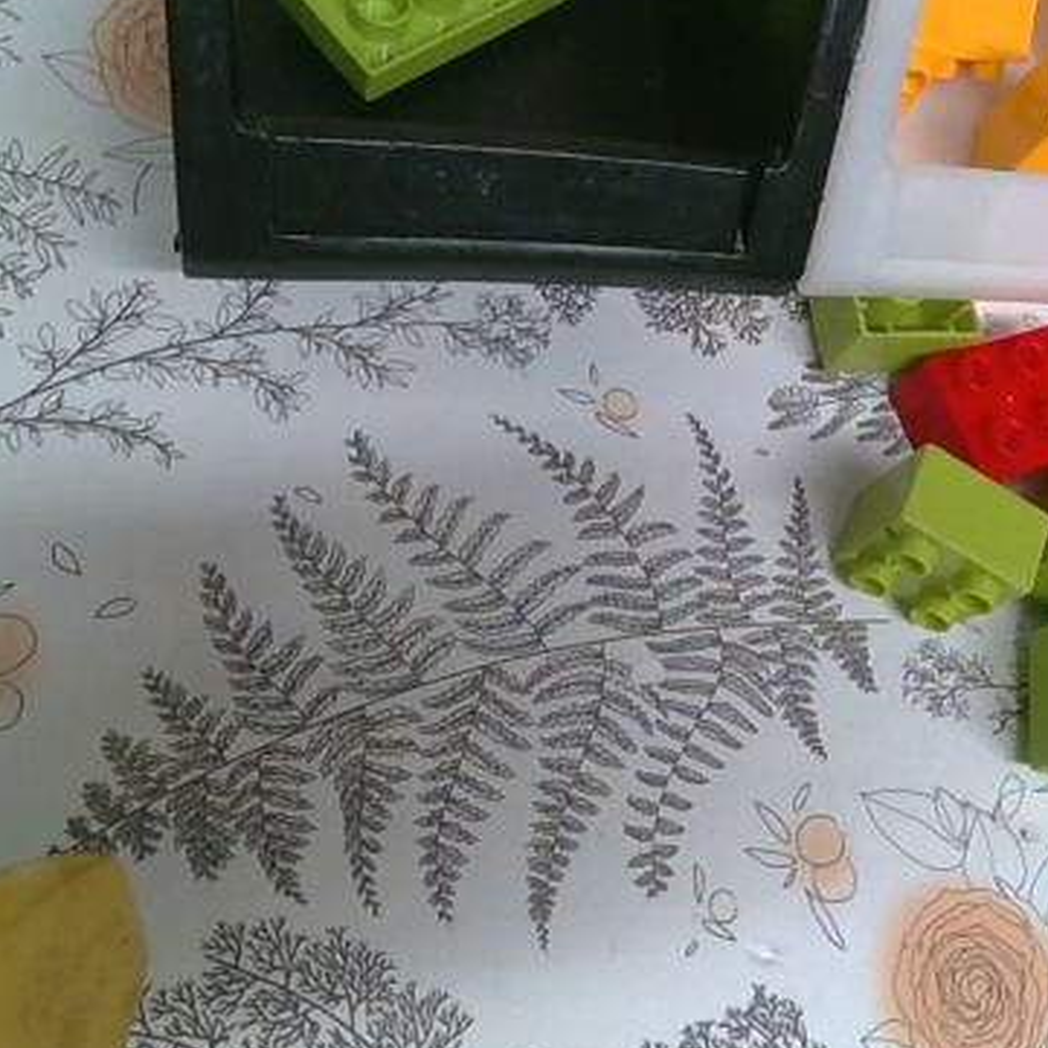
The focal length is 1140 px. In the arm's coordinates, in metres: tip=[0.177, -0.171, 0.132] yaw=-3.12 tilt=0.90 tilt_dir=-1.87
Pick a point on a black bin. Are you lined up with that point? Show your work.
Black bin: pixel (216, 164)
Where the gripper would land, going straight down: (444, 928)
Error right in the image: about -0.053 m
Error up in the image: about 0.117 m
Image right, in the arm's axes = (cos(yaw), sin(yaw)) = (cos(-3.12), sin(-3.12)) = (-1.000, -0.022)
Image up, in the arm's axes = (-sin(yaw), cos(yaw)) = (0.022, -1.000)
Move = error right * image right + error up * image up = -0.053 * (-1.000, -0.022) + 0.117 * (0.022, -1.000) = (0.056, -0.116) m
Goal = tip + move = (0.177, -0.171) + (0.056, -0.116) = (0.233, -0.287) m
Length of the move = sqrt(0.056^2 + (-0.116)^2) = 0.129 m
Lined up (within 0.02 m)? 0.129 >= 0.02, so no
